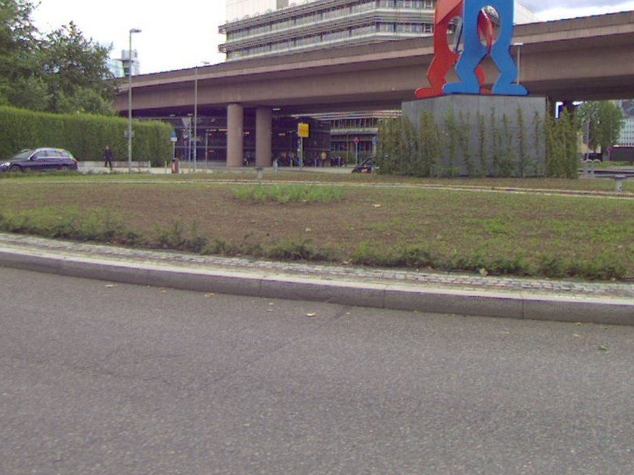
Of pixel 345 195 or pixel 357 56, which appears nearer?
pixel 345 195

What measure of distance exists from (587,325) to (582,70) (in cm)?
6372

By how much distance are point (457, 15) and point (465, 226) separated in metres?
14.3

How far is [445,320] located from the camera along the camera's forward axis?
7.08 meters

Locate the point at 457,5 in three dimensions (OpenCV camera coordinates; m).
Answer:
(4.15, -6.70, 23.63)

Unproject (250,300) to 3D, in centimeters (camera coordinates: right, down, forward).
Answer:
(-66, 59, 766)

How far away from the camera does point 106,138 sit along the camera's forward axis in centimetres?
6237

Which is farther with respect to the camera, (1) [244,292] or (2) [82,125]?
(2) [82,125]

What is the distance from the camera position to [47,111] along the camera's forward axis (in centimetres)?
5552

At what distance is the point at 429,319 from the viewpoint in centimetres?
716

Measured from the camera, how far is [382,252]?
900 centimetres

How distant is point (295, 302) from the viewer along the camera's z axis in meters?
7.56

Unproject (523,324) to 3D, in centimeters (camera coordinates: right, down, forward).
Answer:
(173, 70, 705)

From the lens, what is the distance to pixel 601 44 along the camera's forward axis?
64.7 metres

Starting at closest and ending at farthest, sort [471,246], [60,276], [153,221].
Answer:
1. [60,276]
2. [471,246]
3. [153,221]

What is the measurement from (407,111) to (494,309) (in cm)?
1869

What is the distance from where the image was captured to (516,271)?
28.9 ft

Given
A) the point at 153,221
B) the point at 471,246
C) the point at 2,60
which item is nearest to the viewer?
the point at 471,246

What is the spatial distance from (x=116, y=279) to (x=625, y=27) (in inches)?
2355

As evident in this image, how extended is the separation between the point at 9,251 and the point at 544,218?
744 cm

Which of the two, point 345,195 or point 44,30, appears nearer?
point 345,195

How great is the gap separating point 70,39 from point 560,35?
4035 centimetres

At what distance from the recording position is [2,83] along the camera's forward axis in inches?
2214
